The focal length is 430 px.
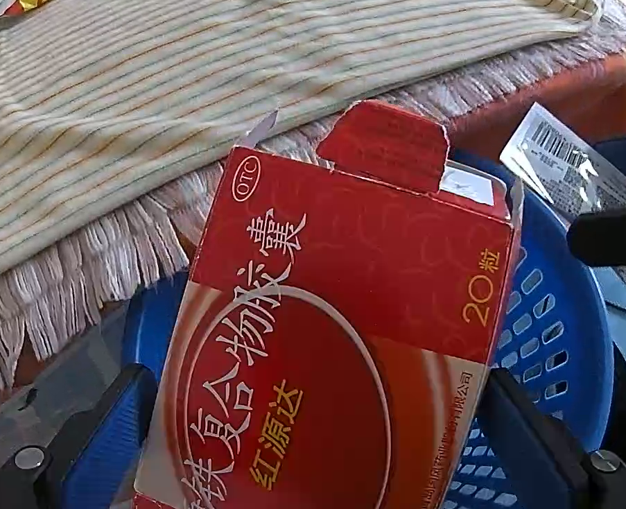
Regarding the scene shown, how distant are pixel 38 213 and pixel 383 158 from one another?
0.458 ft

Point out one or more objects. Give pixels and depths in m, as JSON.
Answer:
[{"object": "blue perforated basket", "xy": [539, 344], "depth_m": 0.236}, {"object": "red medicine box", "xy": [332, 372], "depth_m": 0.093}, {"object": "white packet", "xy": [568, 164], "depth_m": 0.131}]

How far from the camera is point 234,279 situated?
97 mm

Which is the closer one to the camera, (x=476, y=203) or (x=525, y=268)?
(x=476, y=203)

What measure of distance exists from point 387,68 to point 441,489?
170mm

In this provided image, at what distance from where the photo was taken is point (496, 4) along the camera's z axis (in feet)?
0.713

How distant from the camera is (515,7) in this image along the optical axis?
8.57 inches

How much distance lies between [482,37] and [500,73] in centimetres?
2.5

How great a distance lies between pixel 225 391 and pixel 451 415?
5.2 centimetres

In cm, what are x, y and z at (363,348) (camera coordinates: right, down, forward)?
(1.1, 2.1, 9.3)

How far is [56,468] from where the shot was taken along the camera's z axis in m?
0.064

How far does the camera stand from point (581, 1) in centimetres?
21.8

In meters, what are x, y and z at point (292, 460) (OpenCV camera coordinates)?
(-0.005, 0.047, 0.089)

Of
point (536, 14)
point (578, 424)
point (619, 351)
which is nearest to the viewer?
point (578, 424)

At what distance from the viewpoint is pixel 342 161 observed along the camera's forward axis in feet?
0.333

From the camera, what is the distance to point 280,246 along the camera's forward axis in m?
0.098

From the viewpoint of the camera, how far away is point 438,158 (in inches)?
3.95

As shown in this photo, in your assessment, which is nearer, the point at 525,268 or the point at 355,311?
the point at 355,311
